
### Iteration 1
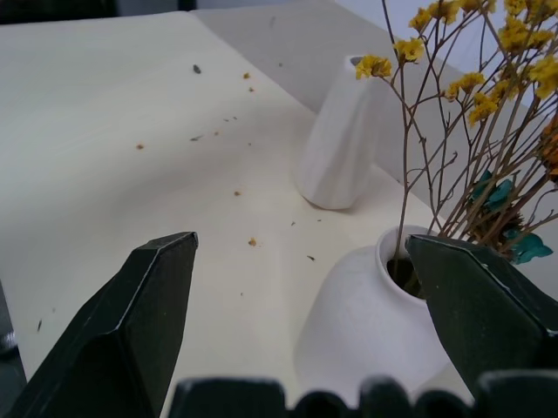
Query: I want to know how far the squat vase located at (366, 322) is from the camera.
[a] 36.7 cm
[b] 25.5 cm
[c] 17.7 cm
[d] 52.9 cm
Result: [c] 17.7 cm
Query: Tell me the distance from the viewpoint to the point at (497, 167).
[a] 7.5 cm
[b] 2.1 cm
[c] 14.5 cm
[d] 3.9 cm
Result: [c] 14.5 cm

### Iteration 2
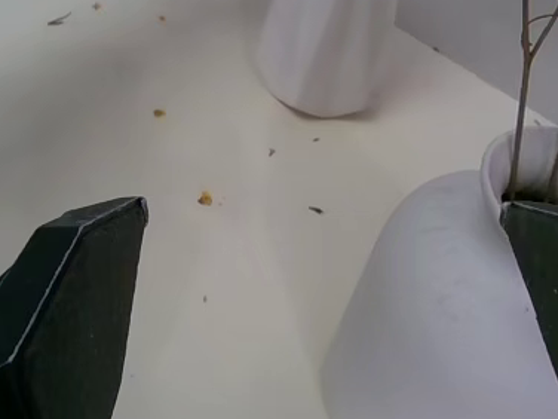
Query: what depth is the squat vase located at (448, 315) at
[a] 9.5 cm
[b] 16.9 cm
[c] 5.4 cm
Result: [b] 16.9 cm

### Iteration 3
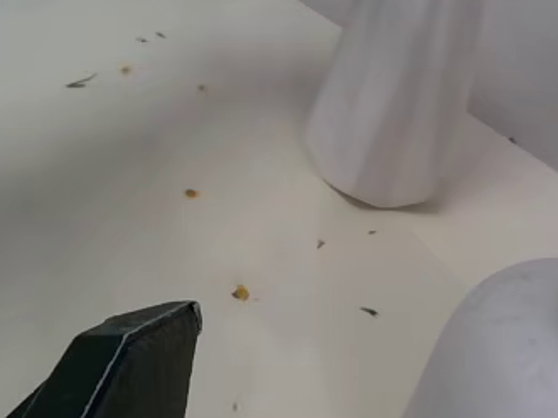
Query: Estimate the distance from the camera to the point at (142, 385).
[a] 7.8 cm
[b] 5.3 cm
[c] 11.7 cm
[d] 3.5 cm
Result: [a] 7.8 cm
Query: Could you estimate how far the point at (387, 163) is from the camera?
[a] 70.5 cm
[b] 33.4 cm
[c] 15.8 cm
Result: [b] 33.4 cm
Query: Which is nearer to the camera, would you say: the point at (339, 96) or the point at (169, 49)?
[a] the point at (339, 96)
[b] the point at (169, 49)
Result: [a] the point at (339, 96)
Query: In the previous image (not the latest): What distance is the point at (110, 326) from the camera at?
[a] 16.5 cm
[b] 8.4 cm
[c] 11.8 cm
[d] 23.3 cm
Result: [b] 8.4 cm
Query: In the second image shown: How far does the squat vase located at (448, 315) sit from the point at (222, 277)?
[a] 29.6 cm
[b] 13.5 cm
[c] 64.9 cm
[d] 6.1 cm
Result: [b] 13.5 cm
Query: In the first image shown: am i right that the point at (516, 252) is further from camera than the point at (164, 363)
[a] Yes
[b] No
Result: [a] Yes
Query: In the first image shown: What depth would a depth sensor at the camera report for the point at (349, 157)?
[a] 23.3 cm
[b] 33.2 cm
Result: [b] 33.2 cm
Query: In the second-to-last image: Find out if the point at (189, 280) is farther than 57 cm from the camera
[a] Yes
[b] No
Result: [b] No
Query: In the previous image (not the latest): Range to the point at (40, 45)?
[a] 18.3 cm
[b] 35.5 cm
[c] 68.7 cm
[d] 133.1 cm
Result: [b] 35.5 cm
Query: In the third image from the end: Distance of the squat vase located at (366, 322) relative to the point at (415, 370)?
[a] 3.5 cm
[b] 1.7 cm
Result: [a] 3.5 cm
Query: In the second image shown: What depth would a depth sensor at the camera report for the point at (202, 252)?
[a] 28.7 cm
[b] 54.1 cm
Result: [a] 28.7 cm
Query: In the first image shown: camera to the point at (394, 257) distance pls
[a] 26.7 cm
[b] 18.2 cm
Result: [b] 18.2 cm
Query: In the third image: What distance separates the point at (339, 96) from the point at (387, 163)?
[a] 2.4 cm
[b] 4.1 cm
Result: [b] 4.1 cm
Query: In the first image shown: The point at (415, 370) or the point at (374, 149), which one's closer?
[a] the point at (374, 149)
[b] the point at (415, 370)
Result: [b] the point at (415, 370)
